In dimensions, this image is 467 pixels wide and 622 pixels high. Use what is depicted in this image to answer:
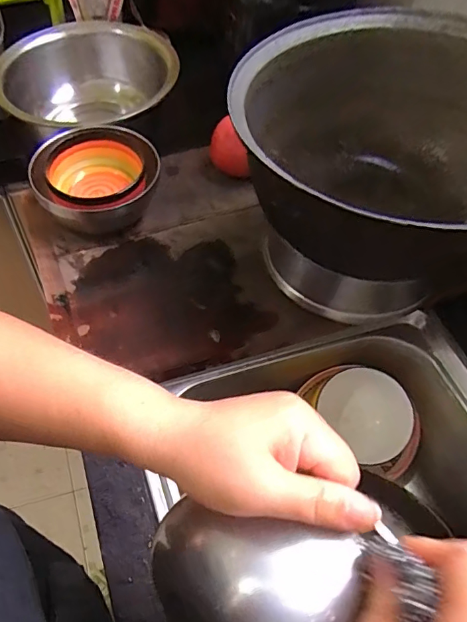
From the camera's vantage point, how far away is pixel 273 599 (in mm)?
216

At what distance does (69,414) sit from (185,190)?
0.546 m

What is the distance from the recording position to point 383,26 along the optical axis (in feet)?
2.021

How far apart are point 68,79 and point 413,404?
810 mm

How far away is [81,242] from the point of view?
65.1cm

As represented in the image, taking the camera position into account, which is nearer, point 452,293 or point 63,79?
point 452,293

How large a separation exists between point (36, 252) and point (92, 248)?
0.082m

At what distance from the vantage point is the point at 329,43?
1.990ft

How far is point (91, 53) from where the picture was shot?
0.874m

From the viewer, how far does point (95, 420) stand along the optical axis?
22.4 cm

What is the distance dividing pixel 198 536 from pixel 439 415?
1.593 ft

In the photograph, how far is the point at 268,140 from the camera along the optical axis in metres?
0.612

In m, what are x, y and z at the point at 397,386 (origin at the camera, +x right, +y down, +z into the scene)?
(0.213, 0.114, 0.654)

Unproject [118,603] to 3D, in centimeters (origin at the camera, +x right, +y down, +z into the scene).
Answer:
(-11.8, 30.1, 41.1)

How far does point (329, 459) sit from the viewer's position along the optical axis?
0.213m

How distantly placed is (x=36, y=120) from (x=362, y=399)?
645mm

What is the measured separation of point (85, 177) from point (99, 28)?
350mm

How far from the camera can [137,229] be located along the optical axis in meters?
0.670

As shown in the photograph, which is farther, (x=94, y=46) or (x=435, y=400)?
(x=94, y=46)

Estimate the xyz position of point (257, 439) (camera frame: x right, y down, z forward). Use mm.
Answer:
(9, 63, 210)
